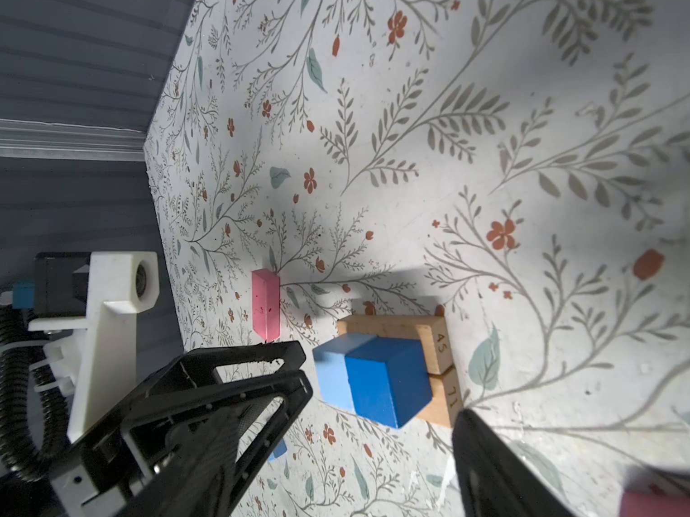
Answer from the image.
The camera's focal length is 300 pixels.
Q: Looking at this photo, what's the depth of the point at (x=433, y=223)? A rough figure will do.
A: 16 cm or so.
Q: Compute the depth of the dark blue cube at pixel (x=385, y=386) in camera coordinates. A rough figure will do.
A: Around 14 cm.
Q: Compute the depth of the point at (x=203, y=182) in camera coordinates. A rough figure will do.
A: Maybe 39 cm.
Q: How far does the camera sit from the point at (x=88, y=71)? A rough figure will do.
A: Maybe 45 cm.
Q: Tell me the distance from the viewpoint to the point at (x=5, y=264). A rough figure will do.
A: Its depth is about 52 cm.
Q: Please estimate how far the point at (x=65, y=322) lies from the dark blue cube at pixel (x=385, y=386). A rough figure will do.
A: ~16 cm
